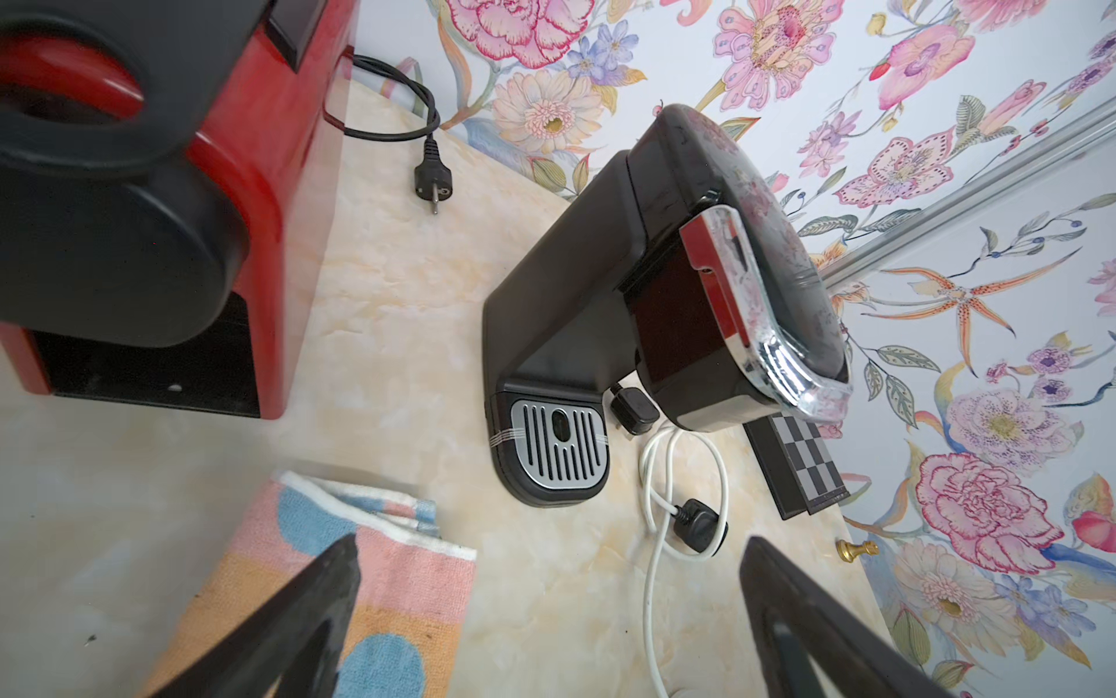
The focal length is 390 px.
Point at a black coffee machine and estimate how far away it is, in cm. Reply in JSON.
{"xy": [668, 282], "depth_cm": 22.0}
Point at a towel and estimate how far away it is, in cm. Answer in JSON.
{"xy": [416, 570], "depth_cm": 22.1}
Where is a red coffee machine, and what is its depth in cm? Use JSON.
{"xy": [172, 110], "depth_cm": 8.9}
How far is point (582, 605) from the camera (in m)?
0.307
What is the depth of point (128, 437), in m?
0.202
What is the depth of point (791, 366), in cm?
16.7
